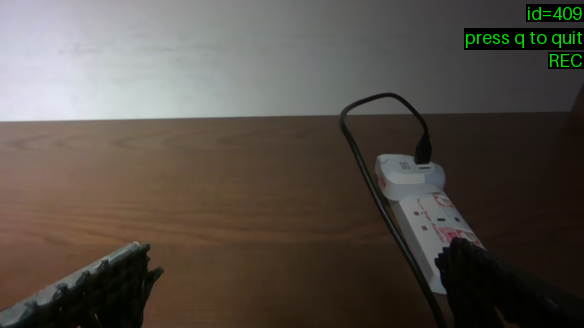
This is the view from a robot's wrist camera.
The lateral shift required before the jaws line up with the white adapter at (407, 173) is 13.3 centimeters right.
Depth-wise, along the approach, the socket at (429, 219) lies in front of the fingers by 19.0 centimeters.
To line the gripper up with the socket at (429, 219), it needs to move 14.8 centimeters right.
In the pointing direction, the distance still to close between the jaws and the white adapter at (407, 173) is 23.0 centimeters.
